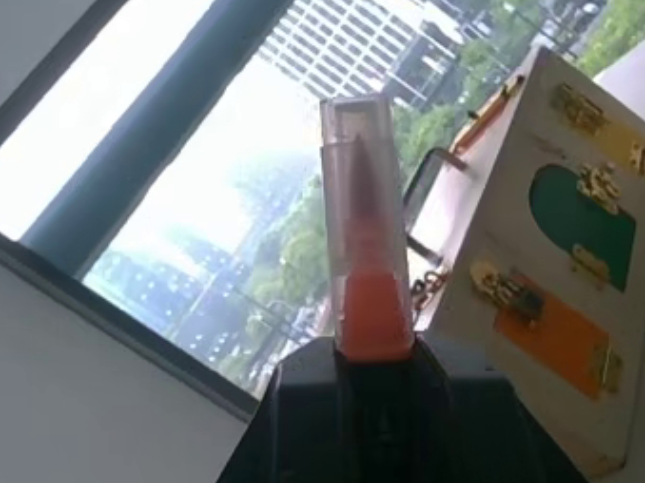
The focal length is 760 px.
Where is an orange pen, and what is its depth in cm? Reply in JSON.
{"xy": [364, 208], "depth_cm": 9.5}
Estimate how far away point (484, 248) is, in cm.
39.5
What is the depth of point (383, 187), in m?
0.096
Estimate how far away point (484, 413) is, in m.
0.073
